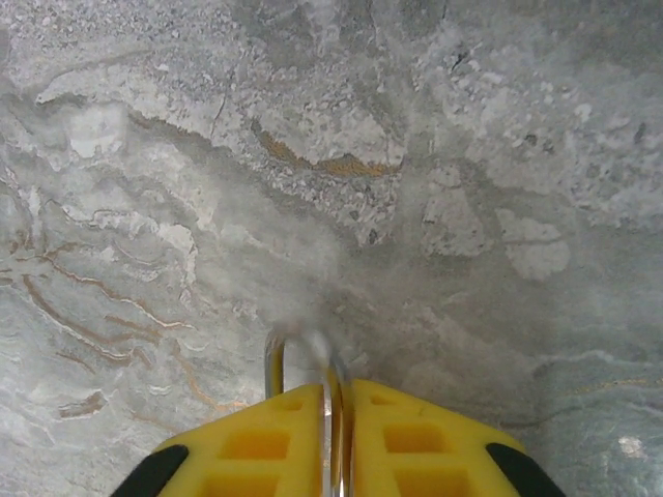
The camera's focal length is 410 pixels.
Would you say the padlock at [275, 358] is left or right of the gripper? Left
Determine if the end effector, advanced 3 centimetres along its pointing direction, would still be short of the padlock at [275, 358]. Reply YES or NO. NO
